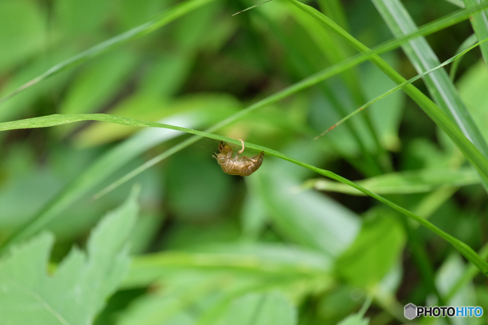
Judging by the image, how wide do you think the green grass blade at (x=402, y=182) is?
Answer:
1.2 centimeters
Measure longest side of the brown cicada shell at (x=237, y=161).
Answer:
2.4 centimeters
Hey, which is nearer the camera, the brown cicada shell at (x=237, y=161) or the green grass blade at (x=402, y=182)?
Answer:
the brown cicada shell
